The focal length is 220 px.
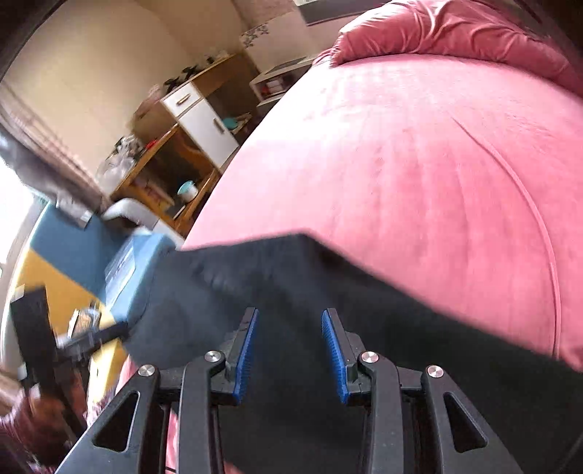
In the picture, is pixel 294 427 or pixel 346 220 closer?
pixel 294 427

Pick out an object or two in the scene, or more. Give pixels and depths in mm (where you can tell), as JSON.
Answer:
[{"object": "white cabinet", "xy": [200, 113], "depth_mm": 1171}, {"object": "pink pillow", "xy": [455, 28]}, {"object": "pants", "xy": [364, 302], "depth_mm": 152}]

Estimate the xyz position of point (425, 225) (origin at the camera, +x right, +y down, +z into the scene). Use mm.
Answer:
(123, -26, 179)

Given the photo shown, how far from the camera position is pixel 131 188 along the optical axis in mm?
883

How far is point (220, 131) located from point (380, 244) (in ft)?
5.054

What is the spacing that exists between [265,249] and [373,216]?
113 mm

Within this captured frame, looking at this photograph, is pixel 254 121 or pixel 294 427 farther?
pixel 254 121

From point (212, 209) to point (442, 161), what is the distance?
0.346 m

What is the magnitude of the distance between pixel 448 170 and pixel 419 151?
50 millimetres

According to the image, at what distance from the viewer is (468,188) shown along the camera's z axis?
173 millimetres

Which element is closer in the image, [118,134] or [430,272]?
[430,272]

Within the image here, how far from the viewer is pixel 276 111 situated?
503mm

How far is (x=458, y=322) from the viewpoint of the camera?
12.1 centimetres

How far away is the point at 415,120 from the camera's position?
26.5cm

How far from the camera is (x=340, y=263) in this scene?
19.5cm

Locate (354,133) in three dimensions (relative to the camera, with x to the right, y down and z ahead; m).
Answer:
(0.097, -0.185, 0.302)

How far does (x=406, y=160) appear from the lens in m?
0.231

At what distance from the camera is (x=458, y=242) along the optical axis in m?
0.152
